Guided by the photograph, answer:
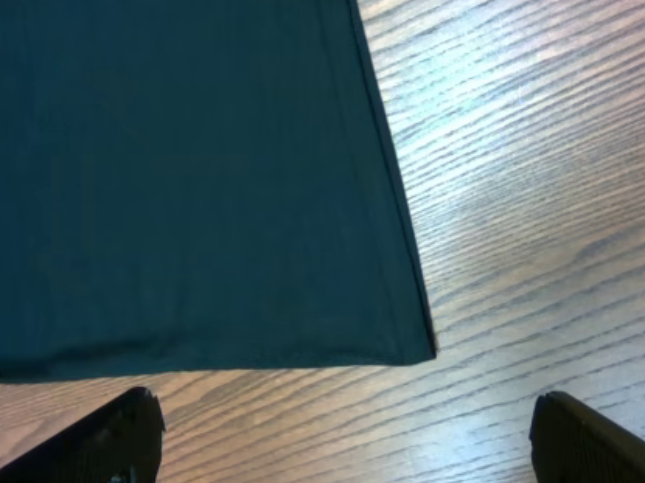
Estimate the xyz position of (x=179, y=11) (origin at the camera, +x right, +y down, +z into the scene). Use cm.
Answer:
(-8.7, -14.0, 30.8)

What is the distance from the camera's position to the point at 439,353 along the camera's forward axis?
28.8cm

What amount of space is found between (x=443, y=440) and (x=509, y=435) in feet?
0.12

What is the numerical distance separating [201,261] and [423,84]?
0.18 meters

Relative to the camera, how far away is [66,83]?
1.135ft

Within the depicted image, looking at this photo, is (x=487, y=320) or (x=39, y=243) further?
(x=39, y=243)

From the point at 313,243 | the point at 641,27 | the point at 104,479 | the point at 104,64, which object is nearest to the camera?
the point at 104,479

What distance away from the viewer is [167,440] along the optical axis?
370 millimetres

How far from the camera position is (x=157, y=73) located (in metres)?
0.32

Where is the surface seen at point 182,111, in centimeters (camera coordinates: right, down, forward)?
(-8.7, -8.2, 31.9)

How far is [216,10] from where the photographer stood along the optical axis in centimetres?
29.9

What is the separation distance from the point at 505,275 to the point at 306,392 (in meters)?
0.14

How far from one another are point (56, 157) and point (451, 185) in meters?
0.27

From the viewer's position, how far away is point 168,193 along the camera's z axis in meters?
0.33

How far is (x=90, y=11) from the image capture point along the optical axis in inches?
12.98

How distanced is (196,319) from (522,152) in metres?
0.23

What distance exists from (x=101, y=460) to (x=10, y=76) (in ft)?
1.23

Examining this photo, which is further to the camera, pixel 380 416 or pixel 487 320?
pixel 380 416

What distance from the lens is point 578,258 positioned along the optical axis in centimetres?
25.4

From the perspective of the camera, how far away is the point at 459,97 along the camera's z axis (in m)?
0.26

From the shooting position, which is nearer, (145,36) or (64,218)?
(145,36)

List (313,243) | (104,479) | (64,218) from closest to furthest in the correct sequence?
(104,479) → (313,243) → (64,218)

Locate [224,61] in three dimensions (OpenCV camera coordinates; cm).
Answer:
(-5.8, -10.8, 30.3)
